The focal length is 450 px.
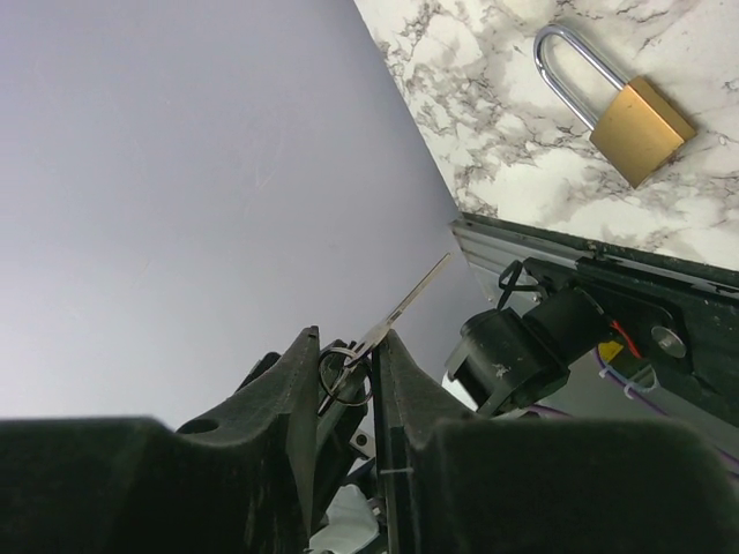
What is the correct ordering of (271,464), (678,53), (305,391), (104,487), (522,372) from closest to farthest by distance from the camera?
1. (104,487)
2. (271,464)
3. (305,391)
4. (678,53)
5. (522,372)

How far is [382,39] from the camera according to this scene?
1.714ft

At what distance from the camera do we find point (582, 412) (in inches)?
24.86

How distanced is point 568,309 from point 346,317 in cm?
34.5

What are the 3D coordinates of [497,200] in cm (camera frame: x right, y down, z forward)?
(13.8, -8.9, 50.5)

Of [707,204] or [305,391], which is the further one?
[707,204]

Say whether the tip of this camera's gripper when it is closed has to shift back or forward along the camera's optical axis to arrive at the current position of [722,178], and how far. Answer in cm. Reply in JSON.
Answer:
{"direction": "forward", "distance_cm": 9.3}

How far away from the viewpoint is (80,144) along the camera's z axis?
1.775 feet

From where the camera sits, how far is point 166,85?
549 mm

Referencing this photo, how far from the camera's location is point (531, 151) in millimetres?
388

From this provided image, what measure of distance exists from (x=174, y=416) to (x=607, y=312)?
577mm

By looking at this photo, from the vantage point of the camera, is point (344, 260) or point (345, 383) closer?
point (345, 383)

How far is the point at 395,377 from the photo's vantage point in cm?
9.9

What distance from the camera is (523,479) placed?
0.032 metres

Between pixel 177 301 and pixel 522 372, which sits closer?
pixel 522 372

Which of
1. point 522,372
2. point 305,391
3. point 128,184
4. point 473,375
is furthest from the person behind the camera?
point 128,184

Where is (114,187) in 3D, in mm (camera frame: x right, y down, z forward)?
(-323, -116, 560)

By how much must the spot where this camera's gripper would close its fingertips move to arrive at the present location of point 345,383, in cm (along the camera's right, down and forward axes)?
(-0.4, 1.9, 1.9)

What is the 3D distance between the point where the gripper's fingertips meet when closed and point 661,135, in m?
0.210

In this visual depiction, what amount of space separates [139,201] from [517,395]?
1.644ft

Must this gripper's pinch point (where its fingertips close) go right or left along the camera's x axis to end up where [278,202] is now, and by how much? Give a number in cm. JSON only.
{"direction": "left", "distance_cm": 12.2}

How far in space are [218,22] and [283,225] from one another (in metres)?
0.260

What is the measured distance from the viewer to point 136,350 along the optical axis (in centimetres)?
61.1

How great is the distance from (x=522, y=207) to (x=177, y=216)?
1.399ft

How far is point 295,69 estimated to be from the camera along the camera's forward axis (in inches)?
22.82

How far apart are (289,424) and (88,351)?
637 millimetres

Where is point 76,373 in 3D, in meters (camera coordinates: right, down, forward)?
(-0.395, 0.124, 0.597)
